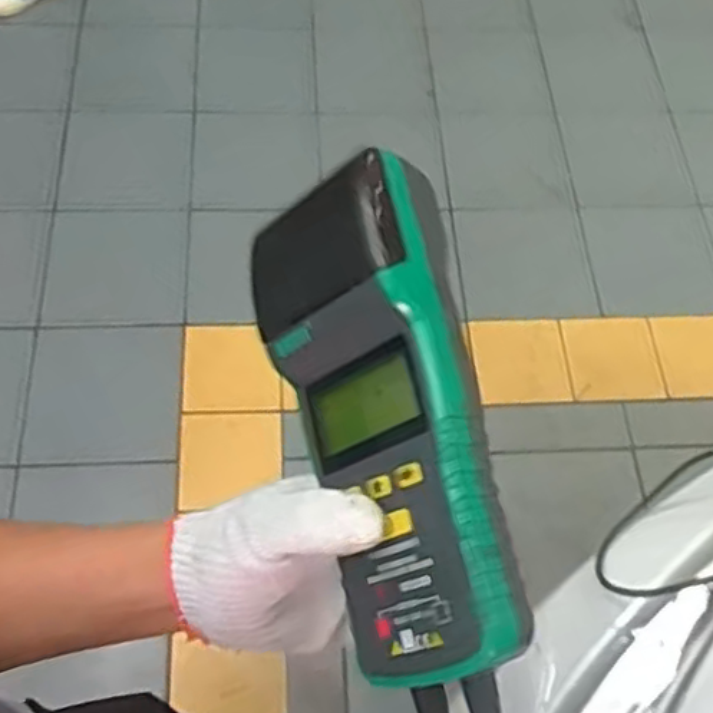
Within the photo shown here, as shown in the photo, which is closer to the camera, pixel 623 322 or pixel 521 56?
pixel 623 322

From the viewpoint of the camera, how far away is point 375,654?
36.1 centimetres

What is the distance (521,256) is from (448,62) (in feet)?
1.84

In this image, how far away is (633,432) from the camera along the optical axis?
173.9 centimetres

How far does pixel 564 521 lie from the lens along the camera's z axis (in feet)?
5.71

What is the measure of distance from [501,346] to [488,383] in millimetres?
102

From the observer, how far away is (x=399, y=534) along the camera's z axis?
0.36m

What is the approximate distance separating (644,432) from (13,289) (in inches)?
56.59

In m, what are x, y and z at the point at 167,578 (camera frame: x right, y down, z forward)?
(-0.095, 0.112, 0.425)

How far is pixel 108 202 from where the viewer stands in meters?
2.03

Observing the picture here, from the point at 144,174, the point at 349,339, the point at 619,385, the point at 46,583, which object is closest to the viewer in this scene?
the point at 349,339

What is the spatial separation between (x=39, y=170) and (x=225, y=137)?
1.570 ft

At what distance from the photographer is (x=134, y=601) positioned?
0.43m

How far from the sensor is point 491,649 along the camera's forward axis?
328 millimetres

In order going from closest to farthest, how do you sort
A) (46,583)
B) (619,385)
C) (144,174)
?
(46,583) < (619,385) < (144,174)

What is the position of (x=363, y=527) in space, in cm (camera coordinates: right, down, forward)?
(0.3, 7.2, 35.6)

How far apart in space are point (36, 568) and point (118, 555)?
1.64 inches

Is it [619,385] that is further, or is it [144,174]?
[144,174]

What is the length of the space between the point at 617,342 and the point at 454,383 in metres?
1.56

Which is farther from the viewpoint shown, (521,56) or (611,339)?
(521,56)

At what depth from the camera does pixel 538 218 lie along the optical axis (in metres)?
2.10

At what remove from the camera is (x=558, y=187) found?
6.996 feet

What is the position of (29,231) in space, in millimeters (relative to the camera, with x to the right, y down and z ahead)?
(-787, -301, 2019)
